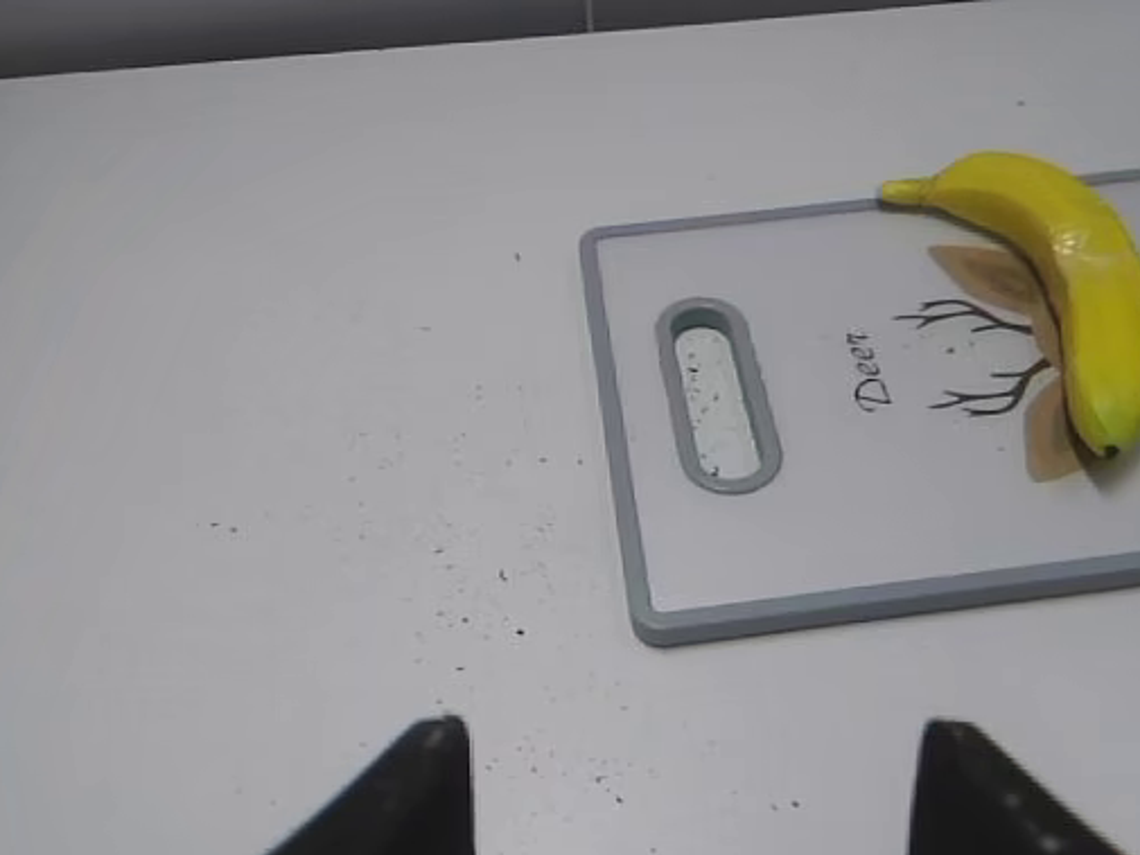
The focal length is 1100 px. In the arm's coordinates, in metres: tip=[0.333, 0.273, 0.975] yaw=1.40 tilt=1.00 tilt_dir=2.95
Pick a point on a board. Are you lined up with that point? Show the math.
Board: pixel (689, 567)
Going straight down, the gripper lands: below the picture
Gap right in the picture ≈ 0.012 m
Gap up in the picture ≈ 0.172 m
Picture right, in the arm's axes = (cos(yaw), sin(yaw)) = (cos(1.40), sin(1.40)) = (0.170, 0.985)
Picture up, in the arm's axes = (-sin(yaw), cos(yaw)) = (-0.985, 0.170)
Move = gap right × picture right + gap up × picture up = 0.012 × (0.170, 0.985) + 0.172 × (-0.985, 0.170) = (-0.167, 0.041) m
Target = tip + move = (0.333, 0.273) + (-0.167, 0.041) = (0.166, 0.314) m
Distance to move = √((-0.167)² + 0.041²) = 0.172 m
Lined up (within 0.02 m)? 0.172 ≥ 0.02, so no
